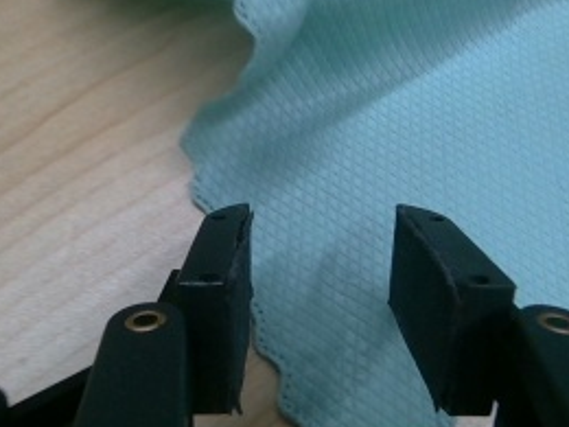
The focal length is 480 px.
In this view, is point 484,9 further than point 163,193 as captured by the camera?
Yes

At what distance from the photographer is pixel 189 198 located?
0.125 m

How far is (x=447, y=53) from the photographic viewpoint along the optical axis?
14.9 cm

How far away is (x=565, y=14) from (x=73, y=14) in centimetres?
16.0

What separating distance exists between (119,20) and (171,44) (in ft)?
0.065

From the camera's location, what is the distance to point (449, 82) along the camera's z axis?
0.145 m

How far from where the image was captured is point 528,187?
13.1cm

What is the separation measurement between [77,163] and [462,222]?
10.4 cm

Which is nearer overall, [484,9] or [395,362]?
[395,362]

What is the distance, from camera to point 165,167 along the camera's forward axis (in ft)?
0.420

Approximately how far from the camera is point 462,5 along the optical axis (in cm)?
15.1

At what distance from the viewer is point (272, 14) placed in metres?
0.133

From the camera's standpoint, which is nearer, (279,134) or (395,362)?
(395,362)

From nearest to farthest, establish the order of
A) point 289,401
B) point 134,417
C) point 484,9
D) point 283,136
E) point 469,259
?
point 134,417 < point 469,259 < point 289,401 < point 283,136 < point 484,9

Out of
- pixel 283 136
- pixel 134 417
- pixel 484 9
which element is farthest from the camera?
pixel 484 9

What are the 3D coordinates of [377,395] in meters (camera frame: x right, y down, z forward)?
(0.021, 0.041, 0.107)

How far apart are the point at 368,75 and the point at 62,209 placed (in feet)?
0.308

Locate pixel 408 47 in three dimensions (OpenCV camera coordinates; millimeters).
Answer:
(38, -51, 146)

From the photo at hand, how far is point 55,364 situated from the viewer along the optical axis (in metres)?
0.106

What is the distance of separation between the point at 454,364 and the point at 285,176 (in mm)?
70

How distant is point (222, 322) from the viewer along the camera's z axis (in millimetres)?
72

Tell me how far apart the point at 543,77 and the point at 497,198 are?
4.7cm

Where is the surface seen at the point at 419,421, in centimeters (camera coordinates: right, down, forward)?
(3.0, 4.6, 10.5)
